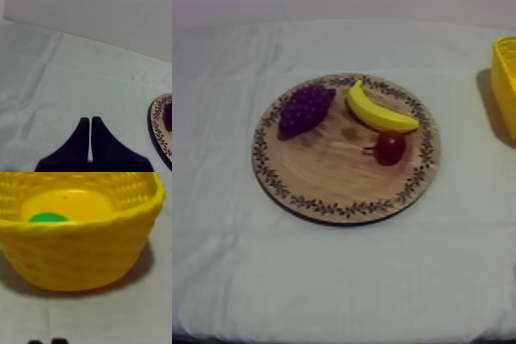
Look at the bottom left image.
### Can you tell how far pixel <12, 257> is from the camera?
299 mm

### So which is further, pixel <121, 192> or the basket at <70, 253>?
pixel <121, 192>

### Range to pixel <48, 253>?
276 mm

### Pixel <12, 242> is how far from the camera?
273 mm

### how far apart pixel <48, 253> and the basket at <70, 253>
19 mm

### Would you say pixel <51, 270> or pixel <158, 288> is farther from the camera?
pixel <158, 288>

